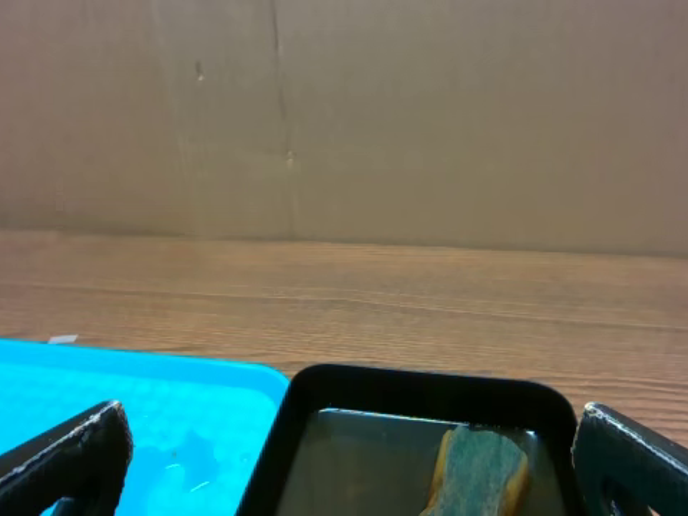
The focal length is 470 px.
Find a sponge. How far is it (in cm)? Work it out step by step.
Position in the image: (479, 480)
Endpoints: (435, 467), (522, 491)
Span in the image = sqrt((522 - 435)**2 + (491 - 467)**2) = 90 px
Real span ~ 5.0 cm
Distance = focal length * real span / span in the image = 470 * 5.0 / 90 = 26.1 cm
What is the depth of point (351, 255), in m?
0.619
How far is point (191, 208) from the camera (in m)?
0.671
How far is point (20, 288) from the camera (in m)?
0.553
